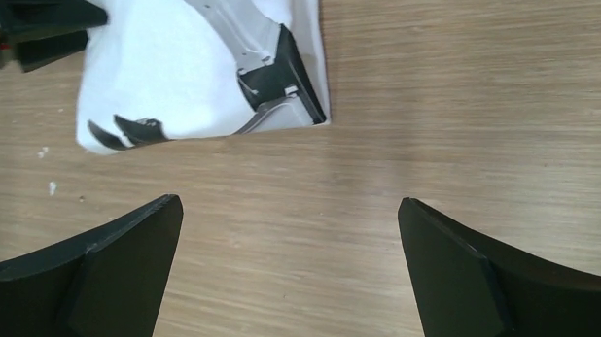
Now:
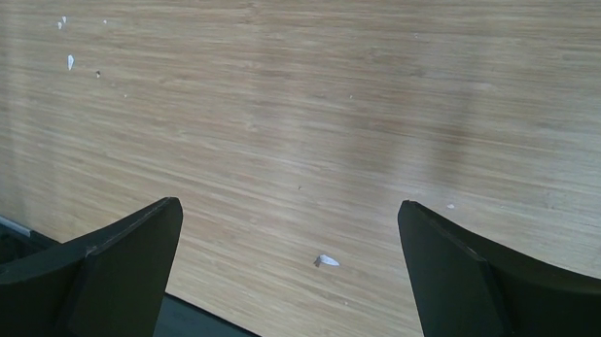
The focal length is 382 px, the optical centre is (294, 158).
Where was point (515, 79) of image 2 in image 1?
[454, 194]
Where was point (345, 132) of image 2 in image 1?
[320, 244]
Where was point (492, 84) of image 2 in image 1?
[436, 198]
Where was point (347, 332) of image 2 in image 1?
out of view
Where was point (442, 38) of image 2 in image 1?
[391, 163]
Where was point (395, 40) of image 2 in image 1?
[352, 165]
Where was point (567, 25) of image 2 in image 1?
[485, 151]
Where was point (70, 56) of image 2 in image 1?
[52, 183]
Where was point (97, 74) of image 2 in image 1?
[81, 199]
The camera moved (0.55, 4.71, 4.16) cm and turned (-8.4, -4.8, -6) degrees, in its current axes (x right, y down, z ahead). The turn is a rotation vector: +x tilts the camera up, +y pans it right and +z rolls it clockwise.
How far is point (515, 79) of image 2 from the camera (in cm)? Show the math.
Same point in image 1: (454, 194)
Lens distortion: small
Corrected for the turn = (454, 194) rotated by (8.4, 4.8, 6) degrees = (490, 157)
Disparity in y = 157 - 79 = 78 px
Pixels from centre = 157 - 158 = -1 px
Depth = (focal length * move down - pixels from centre * move ahead) / disparity = (382 * 4.71 - (-1) * 4.16) / 78 = (1799.22 - (-4.16)) / 78 = 1803.38 / 78 = 23.1 cm
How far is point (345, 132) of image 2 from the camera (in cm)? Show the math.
Same point in image 1: (320, 244)
Lens distortion: small
Corrected for the turn = (320, 244) rotated by (8.4, 4.8, 6) degrees = (345, 191)
Disparity in y = 191 - 132 = 59 px
Pixels from centre = 191 - 158 = 33 px
Depth = (focal length * move down - pixels from centre * move ahead) / disparity = (382 * 4.71 - 33 * 4.16) / 59 = (1799.22 - 137.28) / 59 = 1661.94 / 59 = 28.2 cm
